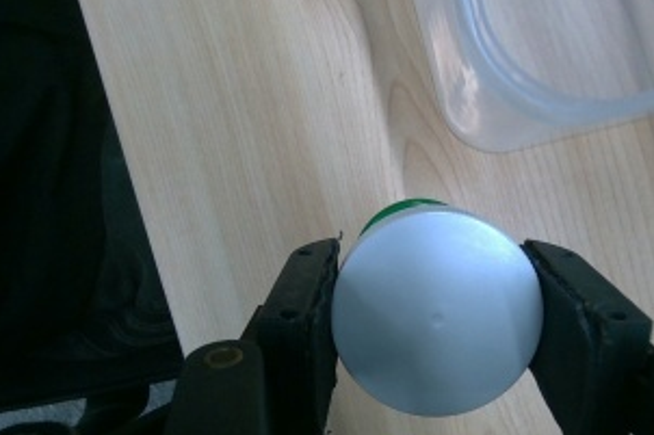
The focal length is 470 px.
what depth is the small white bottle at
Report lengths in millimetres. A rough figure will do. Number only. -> 86
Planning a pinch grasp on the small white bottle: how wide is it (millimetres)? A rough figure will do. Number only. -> 39
